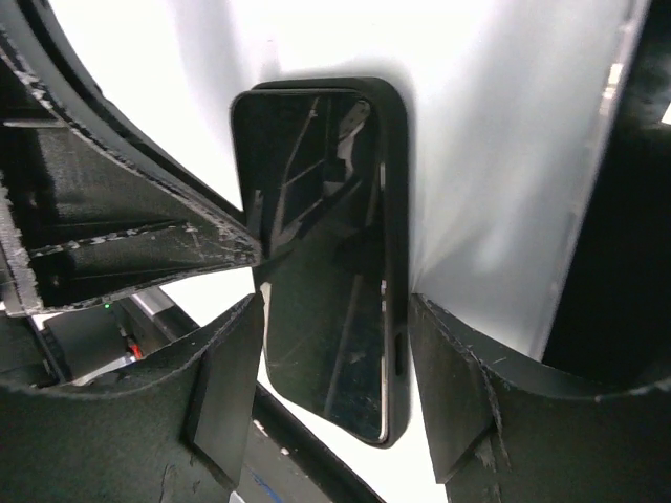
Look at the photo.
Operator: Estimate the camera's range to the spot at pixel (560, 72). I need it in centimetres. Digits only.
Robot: 9.7
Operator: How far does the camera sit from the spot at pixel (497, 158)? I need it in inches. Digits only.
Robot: 4.5
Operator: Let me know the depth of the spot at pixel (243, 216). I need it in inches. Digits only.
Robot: 7.0
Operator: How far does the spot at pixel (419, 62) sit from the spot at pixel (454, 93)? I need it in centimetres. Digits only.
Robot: 1.5
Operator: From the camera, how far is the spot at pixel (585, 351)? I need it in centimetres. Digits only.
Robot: 10.6
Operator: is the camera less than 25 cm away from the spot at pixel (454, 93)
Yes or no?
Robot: yes
